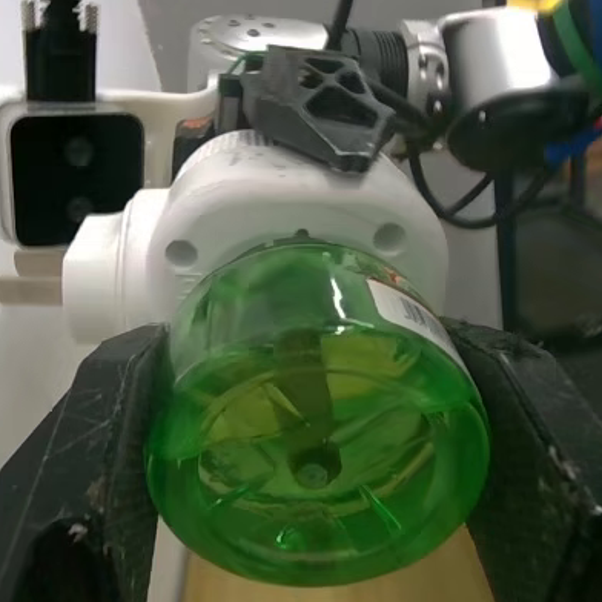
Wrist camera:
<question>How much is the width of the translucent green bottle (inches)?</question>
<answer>Probably around 1.6 inches.</answer>
